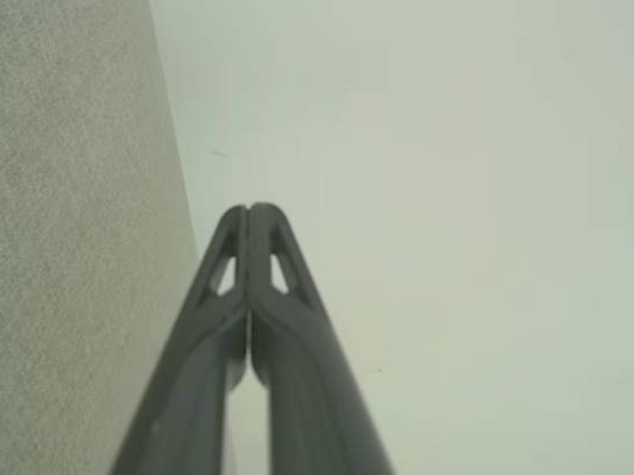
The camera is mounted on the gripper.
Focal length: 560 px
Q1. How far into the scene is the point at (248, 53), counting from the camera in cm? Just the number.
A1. 51.8

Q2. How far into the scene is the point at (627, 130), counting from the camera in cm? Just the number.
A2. 55.9

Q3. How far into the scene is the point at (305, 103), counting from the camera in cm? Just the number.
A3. 54.3

